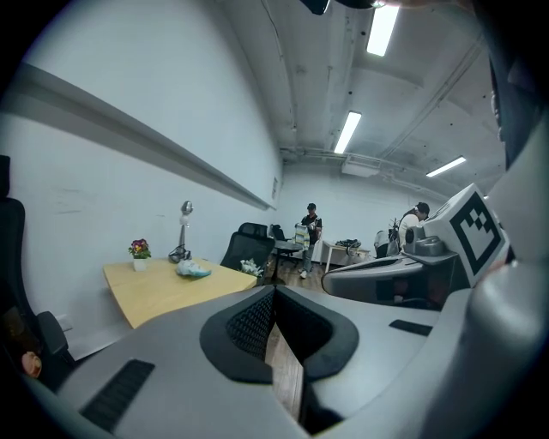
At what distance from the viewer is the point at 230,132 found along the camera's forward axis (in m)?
1.230

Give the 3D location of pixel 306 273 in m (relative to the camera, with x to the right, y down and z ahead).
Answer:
(0.758, 1.233, 2.795)

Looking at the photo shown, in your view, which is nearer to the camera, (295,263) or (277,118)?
(277,118)

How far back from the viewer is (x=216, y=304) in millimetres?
67

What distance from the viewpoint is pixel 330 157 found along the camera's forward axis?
3.323m

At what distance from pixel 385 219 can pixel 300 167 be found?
329.1cm

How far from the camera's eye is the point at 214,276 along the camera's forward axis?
62.3cm

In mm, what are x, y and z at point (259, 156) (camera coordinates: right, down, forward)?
(-251, -1139, 2146)

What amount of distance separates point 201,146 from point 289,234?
349.2cm

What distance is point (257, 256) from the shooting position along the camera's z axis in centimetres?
126.1

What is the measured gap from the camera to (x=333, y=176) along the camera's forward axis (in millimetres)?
3862

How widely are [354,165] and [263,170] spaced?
8.221ft

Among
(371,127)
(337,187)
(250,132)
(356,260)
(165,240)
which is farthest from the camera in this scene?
(337,187)

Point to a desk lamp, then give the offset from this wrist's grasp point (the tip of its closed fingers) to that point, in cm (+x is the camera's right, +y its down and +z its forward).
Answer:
[184, 231], offset (-58.9, 1.6, 62.9)

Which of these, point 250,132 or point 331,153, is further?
point 331,153

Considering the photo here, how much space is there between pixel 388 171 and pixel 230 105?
14.605 ft

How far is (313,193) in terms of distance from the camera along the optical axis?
3.969m

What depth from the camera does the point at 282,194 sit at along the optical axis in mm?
4157

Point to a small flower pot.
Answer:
(140, 253)
